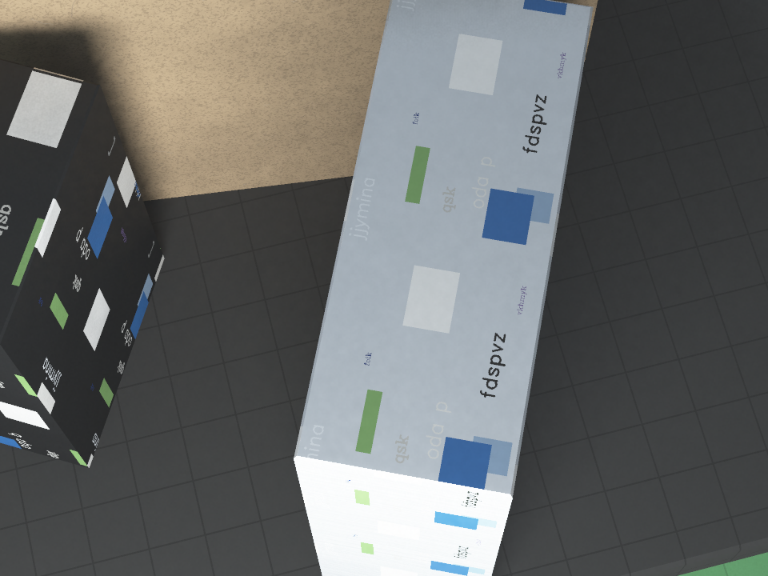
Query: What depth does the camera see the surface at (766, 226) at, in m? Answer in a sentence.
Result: The surface at (766, 226) has a depth from the camera of 0.744 meters.
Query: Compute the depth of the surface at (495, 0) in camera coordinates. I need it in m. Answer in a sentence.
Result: The surface at (495, 0) has a depth from the camera of 0.546 meters.
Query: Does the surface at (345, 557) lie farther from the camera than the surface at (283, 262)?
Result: nope
